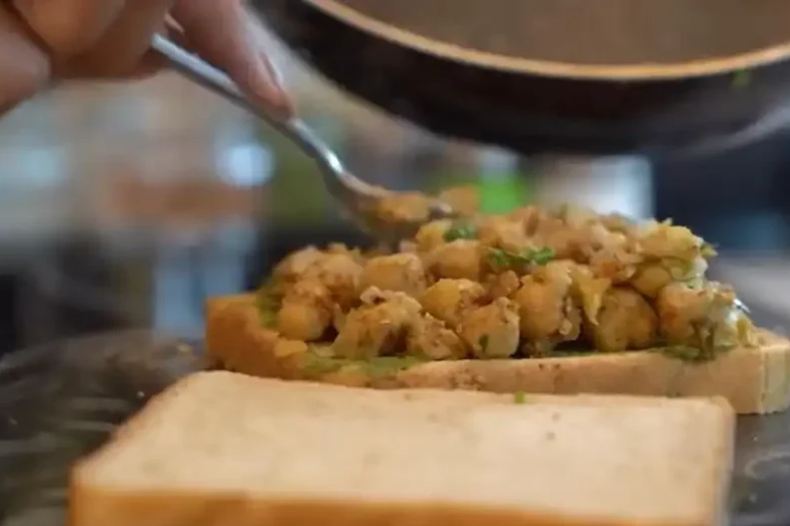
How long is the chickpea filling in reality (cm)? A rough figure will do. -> 9 cm
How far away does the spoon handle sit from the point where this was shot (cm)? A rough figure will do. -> 47 cm
